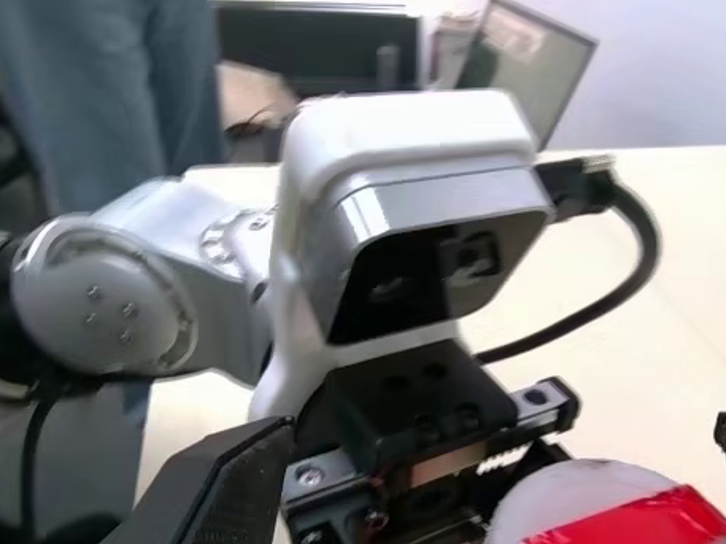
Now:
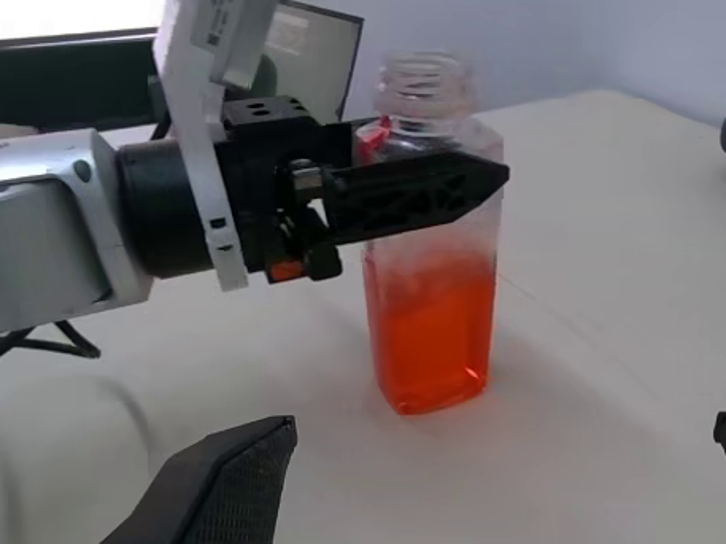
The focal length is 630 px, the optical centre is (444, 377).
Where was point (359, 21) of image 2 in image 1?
[591, 45]
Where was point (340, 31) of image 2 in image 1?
[569, 51]
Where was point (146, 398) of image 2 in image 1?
hidden
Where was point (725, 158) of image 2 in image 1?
out of view
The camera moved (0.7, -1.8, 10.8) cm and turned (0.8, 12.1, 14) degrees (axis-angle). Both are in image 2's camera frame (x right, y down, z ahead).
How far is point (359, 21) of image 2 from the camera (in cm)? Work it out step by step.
In image 1: (591, 45)
Lens distortion: small
Corrected for the turn = (591, 45) rotated by (-0.8, -12.1, -14) degrees = (375, 51)
Disparity in y = 51 − 21 = 30 px
Pixels from centre = 51 − 377 = -326 px
Depth = (focal length × move down − pixels from centre × move ahead) ÷ disparity = (630 × (-1.8) − (-326) × 10.8) ÷ 30 = (-1134 − (-3520.8)) ÷ 30 = 2386.8 ÷ 30 = 79.6 cm
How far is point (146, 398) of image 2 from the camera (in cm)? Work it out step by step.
In image 1: hidden, so can't triangulate
Estimated depth ≈ 31.1 cm
